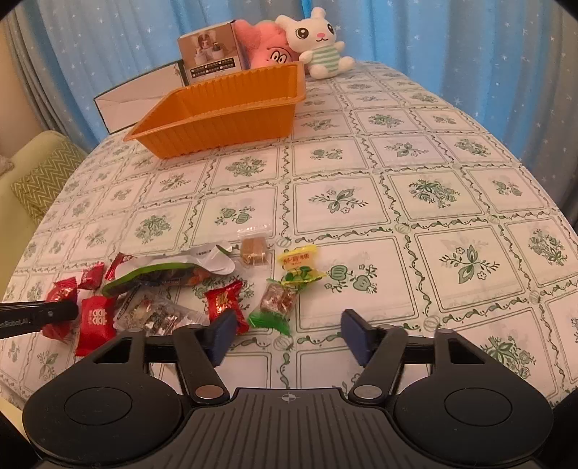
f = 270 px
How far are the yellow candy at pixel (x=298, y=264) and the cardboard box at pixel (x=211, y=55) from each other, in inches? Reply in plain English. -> The actual distance between the yellow candy at pixel (x=298, y=264) and the cardboard box at pixel (x=211, y=55) is close to 23.0 inches.
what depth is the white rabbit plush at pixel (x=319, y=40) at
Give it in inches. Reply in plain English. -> Looking through the camera, the white rabbit plush at pixel (x=319, y=40) is about 18.1 inches away.
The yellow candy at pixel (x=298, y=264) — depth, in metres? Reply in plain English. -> In camera coordinates, the yellow candy at pixel (x=298, y=264) has a depth of 0.196 metres.
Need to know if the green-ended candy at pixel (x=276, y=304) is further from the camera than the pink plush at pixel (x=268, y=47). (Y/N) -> N
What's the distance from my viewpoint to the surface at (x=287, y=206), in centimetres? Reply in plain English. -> The surface at (x=287, y=206) sits 26.1 centimetres from the camera.
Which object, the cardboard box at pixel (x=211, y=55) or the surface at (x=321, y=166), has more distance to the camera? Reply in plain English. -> In this photo, of the cardboard box at pixel (x=211, y=55) and the surface at (x=321, y=166), the more distant one is the cardboard box at pixel (x=211, y=55).
